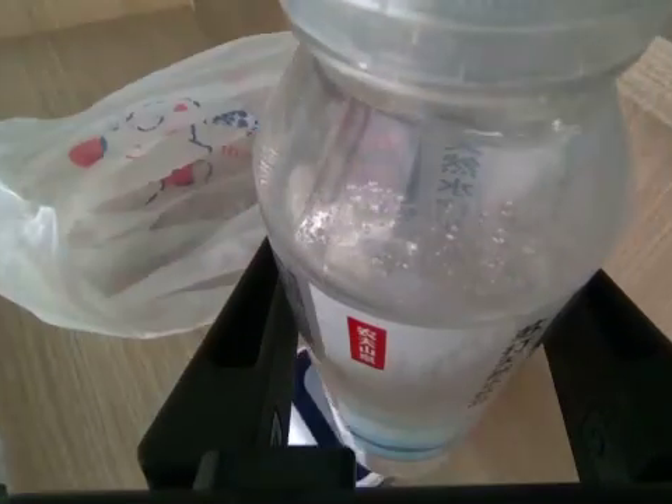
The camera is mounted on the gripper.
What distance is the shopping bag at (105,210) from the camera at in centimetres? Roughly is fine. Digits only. 40
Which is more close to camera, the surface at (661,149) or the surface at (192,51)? surface at (661,149)
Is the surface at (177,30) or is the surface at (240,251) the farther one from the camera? surface at (177,30)
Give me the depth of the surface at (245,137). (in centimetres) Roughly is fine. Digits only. 43
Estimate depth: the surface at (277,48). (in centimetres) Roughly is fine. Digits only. 39
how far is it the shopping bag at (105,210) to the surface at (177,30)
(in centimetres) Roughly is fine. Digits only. 37
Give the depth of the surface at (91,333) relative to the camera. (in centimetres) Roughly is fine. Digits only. 37
